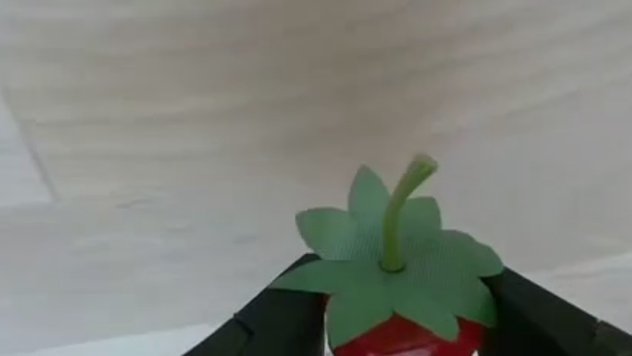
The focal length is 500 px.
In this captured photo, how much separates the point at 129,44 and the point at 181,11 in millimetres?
14

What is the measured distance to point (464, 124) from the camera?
12.3 cm

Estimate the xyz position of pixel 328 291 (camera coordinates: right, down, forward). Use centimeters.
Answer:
(0.2, 2.0, 8.8)

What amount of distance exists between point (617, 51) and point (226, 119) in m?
0.095

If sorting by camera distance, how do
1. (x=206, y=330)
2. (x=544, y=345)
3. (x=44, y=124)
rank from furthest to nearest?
(x=206, y=330), (x=44, y=124), (x=544, y=345)

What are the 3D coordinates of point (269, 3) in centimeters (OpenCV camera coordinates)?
(-1.0, -3.7, 10.9)

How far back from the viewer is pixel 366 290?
8.7 cm

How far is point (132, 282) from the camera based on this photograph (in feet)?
0.466

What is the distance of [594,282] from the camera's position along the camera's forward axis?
0.487 ft

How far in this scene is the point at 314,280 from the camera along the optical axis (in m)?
0.088

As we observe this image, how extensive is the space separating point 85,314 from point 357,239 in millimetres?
95

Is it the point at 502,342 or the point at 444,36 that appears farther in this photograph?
the point at 444,36

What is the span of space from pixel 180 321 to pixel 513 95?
0.112 m

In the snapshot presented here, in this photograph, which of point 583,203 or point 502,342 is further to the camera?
point 583,203

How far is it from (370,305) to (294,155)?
51 mm

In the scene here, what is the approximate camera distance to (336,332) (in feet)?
0.279

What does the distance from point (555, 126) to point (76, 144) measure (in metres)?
0.117

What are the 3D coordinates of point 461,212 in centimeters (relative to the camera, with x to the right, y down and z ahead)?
(4.0, 1.0, 13.5)

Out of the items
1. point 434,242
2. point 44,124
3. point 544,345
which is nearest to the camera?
point 544,345

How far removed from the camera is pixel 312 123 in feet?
0.399

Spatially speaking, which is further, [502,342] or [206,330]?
[206,330]

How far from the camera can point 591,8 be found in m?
0.110

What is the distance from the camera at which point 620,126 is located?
124mm
